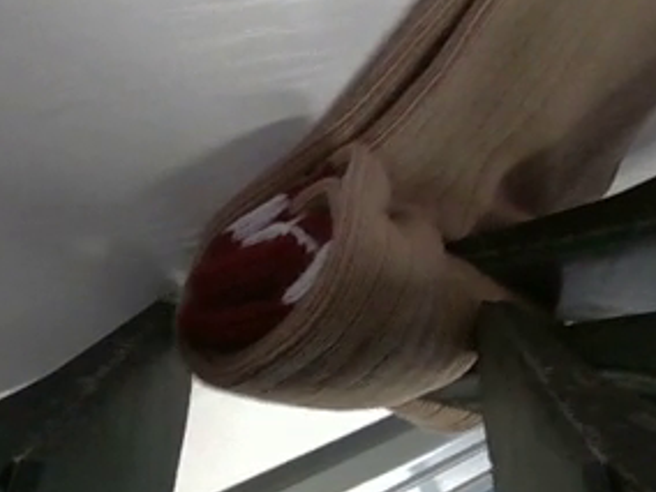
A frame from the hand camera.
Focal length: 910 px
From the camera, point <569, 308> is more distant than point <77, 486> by two inches.
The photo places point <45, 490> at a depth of three inches.
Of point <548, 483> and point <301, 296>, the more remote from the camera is point <301, 296>.
